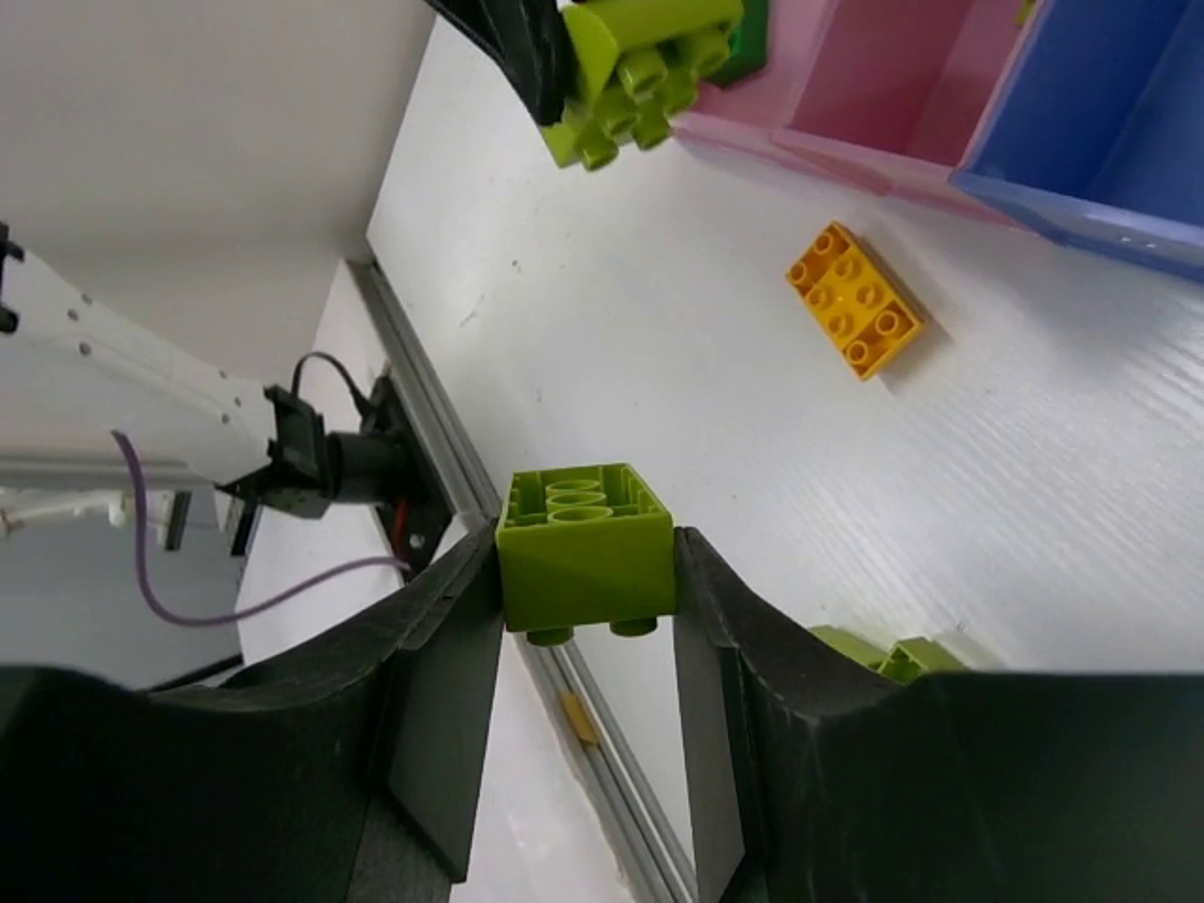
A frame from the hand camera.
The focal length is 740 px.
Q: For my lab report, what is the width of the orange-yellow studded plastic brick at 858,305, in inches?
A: 1.2 in.
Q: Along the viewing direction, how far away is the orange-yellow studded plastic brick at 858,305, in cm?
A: 29.0 cm.
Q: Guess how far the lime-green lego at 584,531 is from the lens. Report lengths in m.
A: 0.131 m.
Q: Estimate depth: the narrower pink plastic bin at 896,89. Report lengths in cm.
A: 27.7 cm.
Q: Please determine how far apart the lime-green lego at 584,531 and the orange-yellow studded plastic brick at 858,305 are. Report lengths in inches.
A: 7.9 in.
